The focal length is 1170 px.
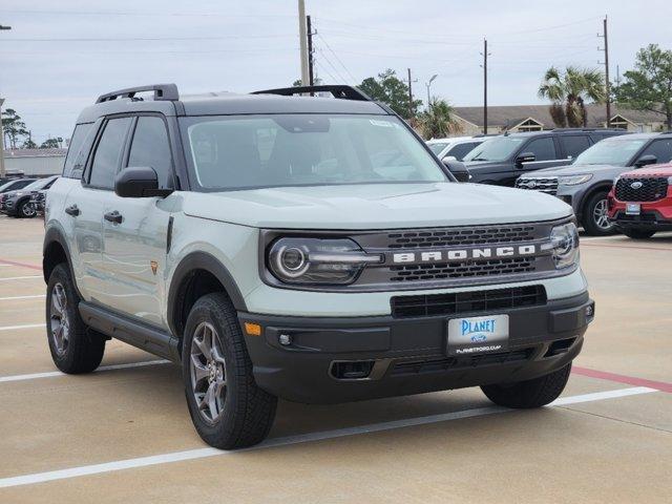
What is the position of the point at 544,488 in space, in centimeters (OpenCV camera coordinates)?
(90, 102, 501)

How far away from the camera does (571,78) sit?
61.8 m

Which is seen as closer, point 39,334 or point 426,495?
point 426,495

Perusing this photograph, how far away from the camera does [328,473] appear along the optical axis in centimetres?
536

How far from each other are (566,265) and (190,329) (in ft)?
6.42

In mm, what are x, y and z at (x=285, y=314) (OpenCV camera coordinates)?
(-234, 287, 5348)

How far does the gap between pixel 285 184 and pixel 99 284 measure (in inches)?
65.9

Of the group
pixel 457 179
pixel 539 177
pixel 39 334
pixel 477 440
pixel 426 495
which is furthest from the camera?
pixel 539 177

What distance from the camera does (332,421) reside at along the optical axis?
644 cm

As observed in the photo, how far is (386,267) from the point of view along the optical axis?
17.8ft

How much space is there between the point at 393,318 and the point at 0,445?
226 centimetres

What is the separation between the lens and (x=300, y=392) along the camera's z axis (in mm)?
5438

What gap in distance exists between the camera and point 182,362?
6.18 metres

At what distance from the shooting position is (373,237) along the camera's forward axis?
5426 millimetres

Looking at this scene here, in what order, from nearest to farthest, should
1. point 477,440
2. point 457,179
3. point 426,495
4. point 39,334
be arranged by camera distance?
point 426,495, point 477,440, point 457,179, point 39,334

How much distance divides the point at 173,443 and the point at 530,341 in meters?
1.90

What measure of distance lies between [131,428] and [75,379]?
5.72ft

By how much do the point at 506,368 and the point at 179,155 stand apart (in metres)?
2.19

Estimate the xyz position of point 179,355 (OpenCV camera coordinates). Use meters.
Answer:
(-0.85, 0.56, 6.33)

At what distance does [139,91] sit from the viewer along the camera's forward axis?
755cm

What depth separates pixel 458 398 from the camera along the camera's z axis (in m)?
6.96

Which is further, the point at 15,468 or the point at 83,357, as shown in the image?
the point at 83,357
